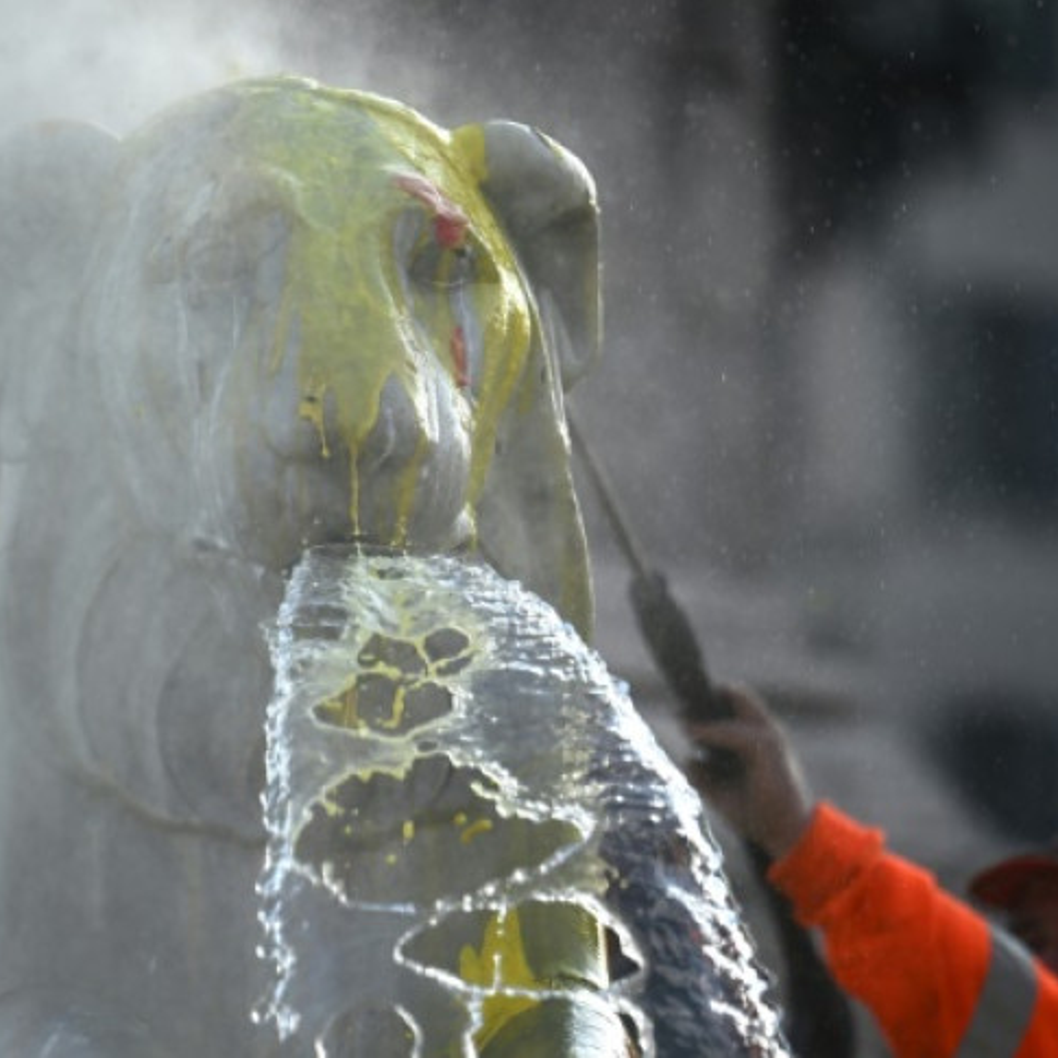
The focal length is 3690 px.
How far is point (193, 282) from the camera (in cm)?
311.2
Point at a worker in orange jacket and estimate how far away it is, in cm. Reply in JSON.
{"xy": [950, 958], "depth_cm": 421.9}
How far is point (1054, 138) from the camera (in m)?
5.319
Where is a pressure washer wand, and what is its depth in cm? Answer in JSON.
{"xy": [657, 609], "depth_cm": 417.5}
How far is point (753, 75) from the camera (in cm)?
504.3
